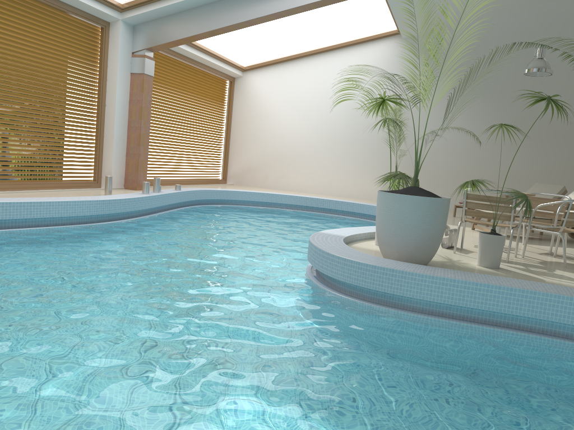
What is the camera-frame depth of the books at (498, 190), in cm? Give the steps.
Opposite edges: (486, 191), (510, 189)
Real span parallel to the image plane ≈ 28.7 cm
Span in pixels = sqrt((510 - 486)^2 + (191 - 189)^2) = 24 px
Focal length ≈ 500 px
Depth = focal length * real span / span in pixels = 500 * 28.7 / 24 = 597.9 cm
